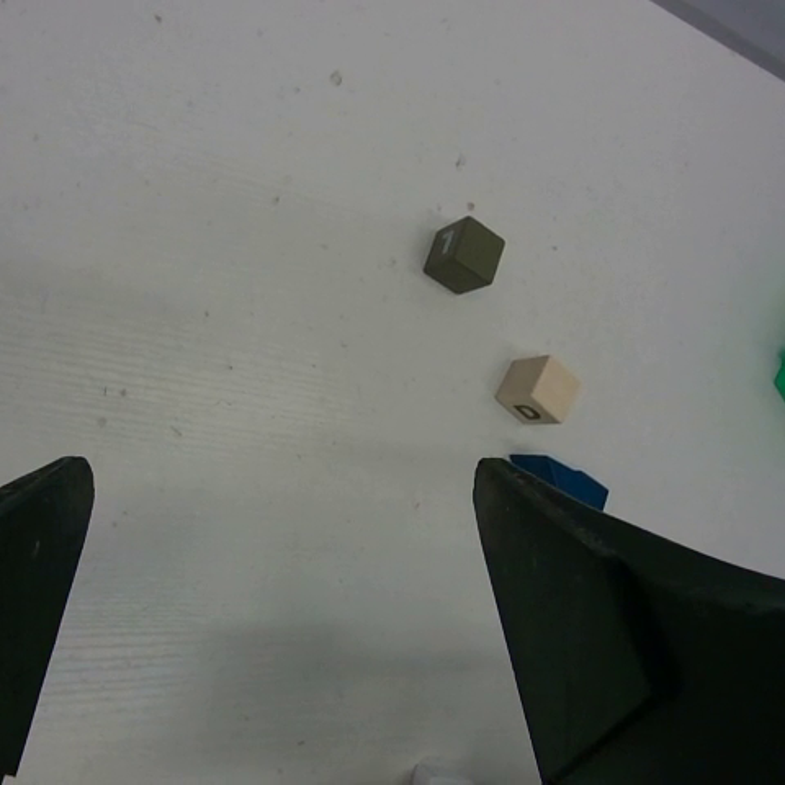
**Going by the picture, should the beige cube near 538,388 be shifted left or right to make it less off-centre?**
left

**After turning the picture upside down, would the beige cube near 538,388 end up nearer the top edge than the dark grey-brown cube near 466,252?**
yes

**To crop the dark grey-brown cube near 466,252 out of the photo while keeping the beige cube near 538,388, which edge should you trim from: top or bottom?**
top

